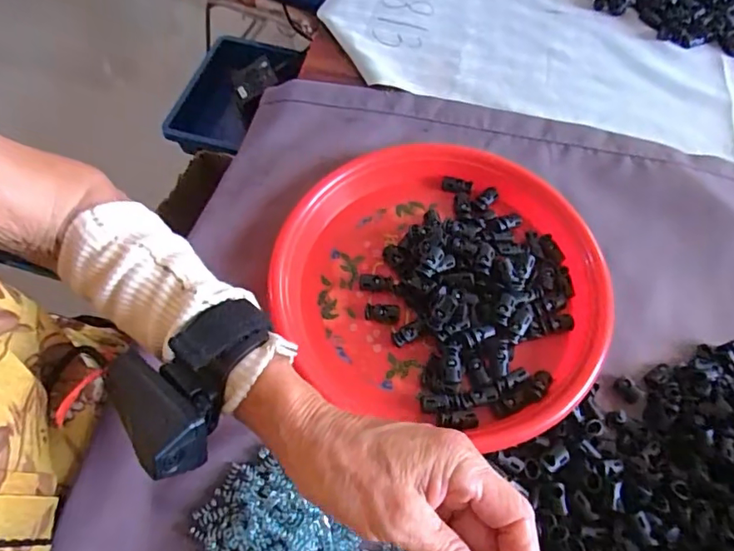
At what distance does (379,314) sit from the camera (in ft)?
1.322

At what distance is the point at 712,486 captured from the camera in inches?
12.95

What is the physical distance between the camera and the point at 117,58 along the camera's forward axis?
1844 mm

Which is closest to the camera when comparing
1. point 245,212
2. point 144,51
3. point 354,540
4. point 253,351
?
point 253,351

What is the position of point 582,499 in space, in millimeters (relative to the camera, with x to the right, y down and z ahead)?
(138, 144, 332)

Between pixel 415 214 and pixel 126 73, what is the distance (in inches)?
72.18

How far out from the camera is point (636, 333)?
1.366 feet

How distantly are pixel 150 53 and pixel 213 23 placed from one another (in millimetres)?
931

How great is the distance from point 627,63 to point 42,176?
1.818 feet

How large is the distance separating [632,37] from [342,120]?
336mm

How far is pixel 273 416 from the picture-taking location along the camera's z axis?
0.828ft

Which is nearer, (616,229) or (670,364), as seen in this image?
(670,364)

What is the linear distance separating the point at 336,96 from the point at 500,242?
0.226m

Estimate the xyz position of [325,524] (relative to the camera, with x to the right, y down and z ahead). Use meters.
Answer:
(-0.026, 0.160, 0.332)

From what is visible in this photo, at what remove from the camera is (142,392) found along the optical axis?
0.273m

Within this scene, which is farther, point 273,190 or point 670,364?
point 273,190

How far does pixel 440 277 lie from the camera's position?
404mm

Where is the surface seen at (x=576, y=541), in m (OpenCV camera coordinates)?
(0.129, 0.164, 0.320)

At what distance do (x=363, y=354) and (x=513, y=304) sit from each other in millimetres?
120

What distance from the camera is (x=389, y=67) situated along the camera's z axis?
54.1 centimetres

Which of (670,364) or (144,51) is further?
(144,51)

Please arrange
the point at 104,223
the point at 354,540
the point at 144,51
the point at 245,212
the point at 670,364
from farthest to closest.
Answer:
the point at 144,51 → the point at 245,212 → the point at 670,364 → the point at 354,540 → the point at 104,223

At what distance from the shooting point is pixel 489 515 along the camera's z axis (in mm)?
229
